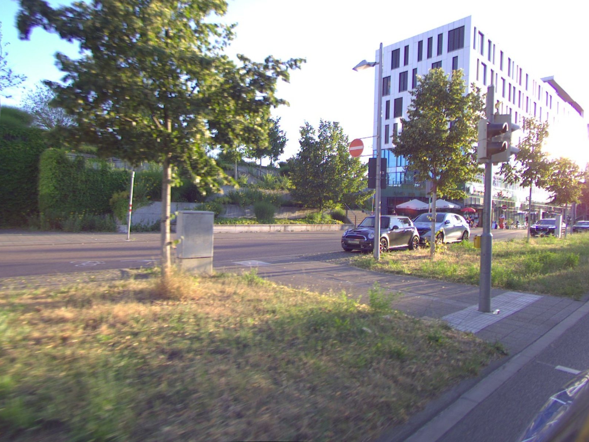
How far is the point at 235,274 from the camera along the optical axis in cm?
824

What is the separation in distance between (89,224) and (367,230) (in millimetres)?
14786

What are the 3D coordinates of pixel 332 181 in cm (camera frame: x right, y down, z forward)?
(276, -279, 2699)

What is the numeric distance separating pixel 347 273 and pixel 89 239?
34.9 ft

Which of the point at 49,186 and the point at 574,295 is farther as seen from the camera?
the point at 49,186

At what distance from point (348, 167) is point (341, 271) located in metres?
18.2

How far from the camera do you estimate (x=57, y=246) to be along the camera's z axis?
1185 centimetres

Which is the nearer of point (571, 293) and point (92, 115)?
point (92, 115)

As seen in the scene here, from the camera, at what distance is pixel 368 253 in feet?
41.5

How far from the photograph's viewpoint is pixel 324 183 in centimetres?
2579

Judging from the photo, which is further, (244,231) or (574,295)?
(244,231)

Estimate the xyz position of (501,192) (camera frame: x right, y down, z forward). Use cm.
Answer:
(3022, -408, 5579)

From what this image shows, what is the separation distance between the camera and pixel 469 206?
45864mm

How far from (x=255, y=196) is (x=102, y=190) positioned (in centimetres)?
987

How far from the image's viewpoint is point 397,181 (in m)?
53.6

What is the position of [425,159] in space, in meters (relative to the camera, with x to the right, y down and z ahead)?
(4.48, -2.04, 12.90)

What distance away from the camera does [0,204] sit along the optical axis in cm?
1911

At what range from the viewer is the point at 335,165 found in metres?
25.4

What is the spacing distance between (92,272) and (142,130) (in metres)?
4.52

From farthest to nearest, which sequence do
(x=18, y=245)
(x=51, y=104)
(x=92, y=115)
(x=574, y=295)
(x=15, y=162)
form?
(x=15, y=162)
(x=18, y=245)
(x=574, y=295)
(x=92, y=115)
(x=51, y=104)

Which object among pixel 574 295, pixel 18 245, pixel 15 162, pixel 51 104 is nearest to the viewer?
pixel 51 104

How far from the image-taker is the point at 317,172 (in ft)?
86.1

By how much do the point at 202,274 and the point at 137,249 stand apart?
5.59 metres
